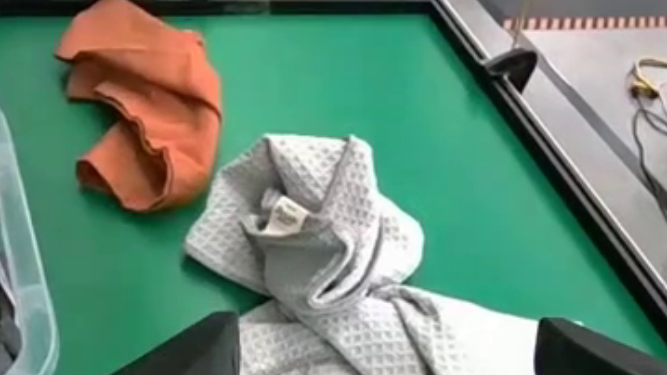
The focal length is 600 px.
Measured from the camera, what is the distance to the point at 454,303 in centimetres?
40.2

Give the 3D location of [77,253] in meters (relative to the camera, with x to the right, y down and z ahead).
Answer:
(-0.183, 0.047, 0.428)

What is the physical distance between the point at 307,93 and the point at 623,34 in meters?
2.762

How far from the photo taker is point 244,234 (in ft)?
1.425

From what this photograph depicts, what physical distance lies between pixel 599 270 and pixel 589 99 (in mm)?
2115

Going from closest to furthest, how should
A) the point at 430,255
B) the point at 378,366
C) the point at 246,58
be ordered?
the point at 378,366 < the point at 430,255 < the point at 246,58

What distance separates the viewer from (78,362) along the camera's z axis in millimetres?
370

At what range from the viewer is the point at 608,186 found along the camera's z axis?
6.720 feet

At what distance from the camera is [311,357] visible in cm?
38.3

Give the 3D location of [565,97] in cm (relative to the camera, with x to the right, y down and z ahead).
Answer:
(91.5, -35.1, 240.7)

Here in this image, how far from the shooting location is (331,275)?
0.359 meters

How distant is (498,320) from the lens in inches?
16.04

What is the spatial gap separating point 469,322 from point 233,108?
312mm

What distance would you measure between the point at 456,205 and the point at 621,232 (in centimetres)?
14.8

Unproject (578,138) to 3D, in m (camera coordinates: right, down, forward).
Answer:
(0.896, -0.176, 2.222)

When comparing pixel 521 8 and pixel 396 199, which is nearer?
pixel 396 199

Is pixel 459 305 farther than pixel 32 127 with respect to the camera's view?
No

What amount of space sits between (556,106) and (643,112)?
0.404m

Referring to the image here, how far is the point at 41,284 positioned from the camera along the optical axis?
0.242 metres

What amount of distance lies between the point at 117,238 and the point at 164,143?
0.083m

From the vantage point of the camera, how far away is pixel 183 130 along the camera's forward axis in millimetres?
495

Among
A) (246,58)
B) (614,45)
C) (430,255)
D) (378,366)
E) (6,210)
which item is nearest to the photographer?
(6,210)

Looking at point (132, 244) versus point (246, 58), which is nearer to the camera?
point (132, 244)
